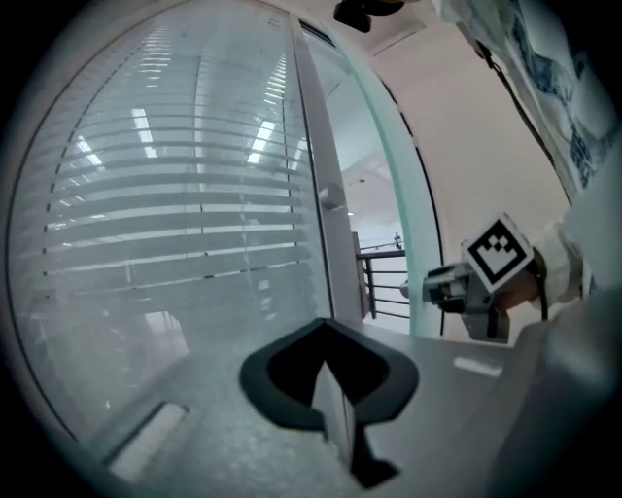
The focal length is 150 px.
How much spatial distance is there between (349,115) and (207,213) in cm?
227.8

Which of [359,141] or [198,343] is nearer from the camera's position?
[198,343]

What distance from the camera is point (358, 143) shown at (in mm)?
1529

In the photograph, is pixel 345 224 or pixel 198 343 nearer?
pixel 198 343

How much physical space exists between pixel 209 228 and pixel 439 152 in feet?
3.328

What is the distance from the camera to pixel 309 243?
0.548 ft

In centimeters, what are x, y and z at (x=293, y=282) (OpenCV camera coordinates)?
(-2.3, 3.9, 15.2)

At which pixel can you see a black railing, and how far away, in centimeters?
(384, 283), 157.4 centimeters

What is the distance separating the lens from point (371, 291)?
5.266 feet

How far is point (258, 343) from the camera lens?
124mm

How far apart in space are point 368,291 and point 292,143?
176.2 cm

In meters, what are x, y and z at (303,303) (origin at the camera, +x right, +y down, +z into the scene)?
(-0.014, 0.065, 0.155)

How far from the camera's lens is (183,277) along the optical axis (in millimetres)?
93

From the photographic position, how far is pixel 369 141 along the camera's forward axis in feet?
4.654

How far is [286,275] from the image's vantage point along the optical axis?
14.8 cm

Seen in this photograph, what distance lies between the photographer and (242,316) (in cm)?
11.9

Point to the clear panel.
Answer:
[175, 214]

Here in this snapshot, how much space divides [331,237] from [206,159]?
163 millimetres

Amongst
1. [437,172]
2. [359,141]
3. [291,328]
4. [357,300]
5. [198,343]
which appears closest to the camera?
[198,343]
